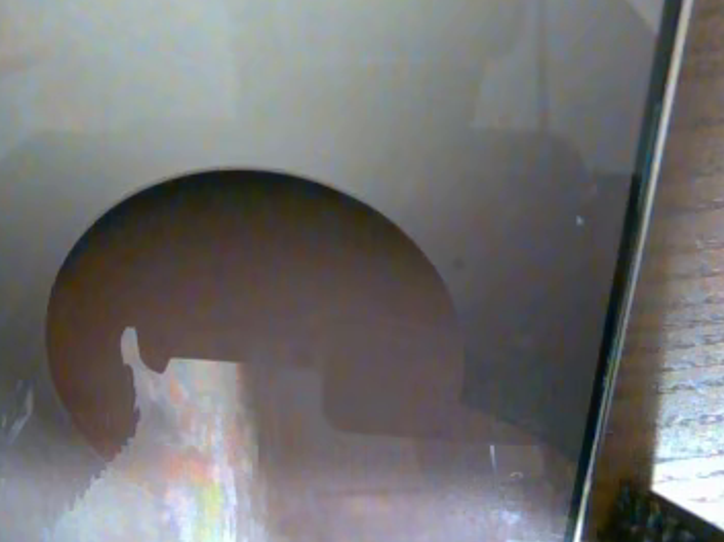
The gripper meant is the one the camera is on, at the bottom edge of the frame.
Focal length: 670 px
Distance from the claw tips to the glossy rectangular phone is estimated at 55 millimetres.
